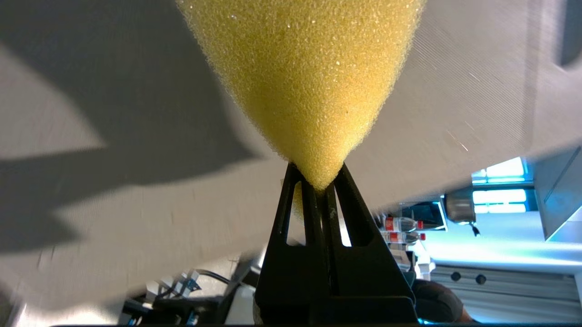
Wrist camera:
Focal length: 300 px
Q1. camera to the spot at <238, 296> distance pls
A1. It's about 436 millimeters away.

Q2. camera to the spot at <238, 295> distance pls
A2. It's about 438 millimeters away.

